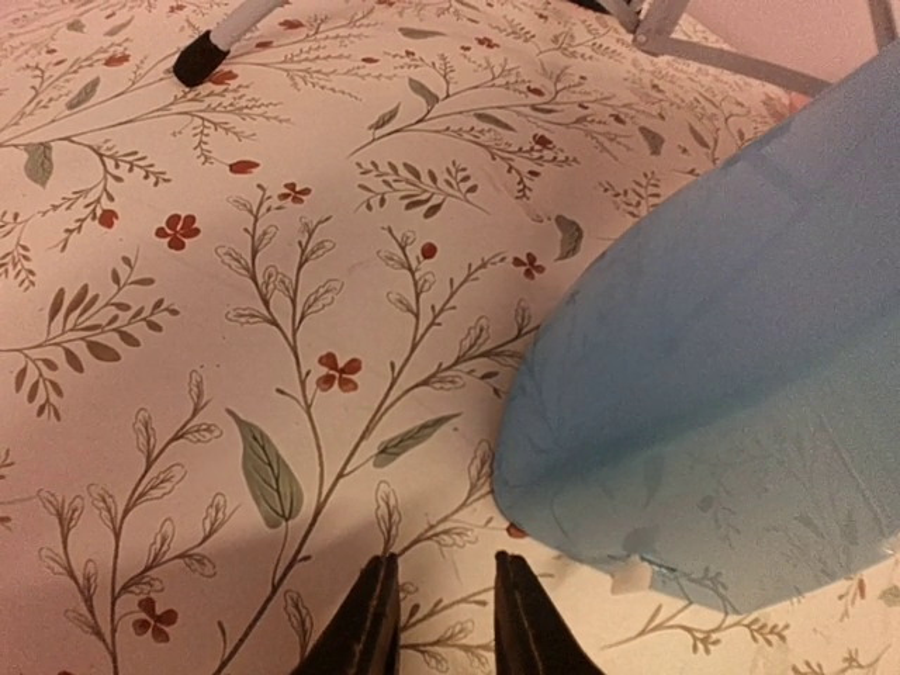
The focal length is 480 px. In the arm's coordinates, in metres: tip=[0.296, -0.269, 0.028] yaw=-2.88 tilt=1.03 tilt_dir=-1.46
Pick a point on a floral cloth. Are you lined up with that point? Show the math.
Floral cloth: pixel (283, 274)
Where the gripper would land if it went straight down: (424, 579)
Error right in the picture ≈ -0.050 m
Error up in the picture ≈ 0.090 m
Picture right, in the arm's axes = (cos(yaw), sin(yaw)) = (cos(-2.88), sin(-2.88)) = (-0.966, -0.259)
Picture up, in the arm's axes = (-sin(yaw), cos(yaw)) = (0.259, -0.966)
Move = error right × picture right + error up × picture up = -0.050 × (-0.966, -0.259) + 0.090 × (0.259, -0.966) = (0.072, -0.074) m
Target = tip + move = (0.296, -0.269) + (0.072, -0.074) = (0.368, -0.343) m
Length of the move = √(0.072² + (-0.074)²) = 0.103 m
Lined up (within 0.02 m)? 0.103 ≥ 0.02, so no
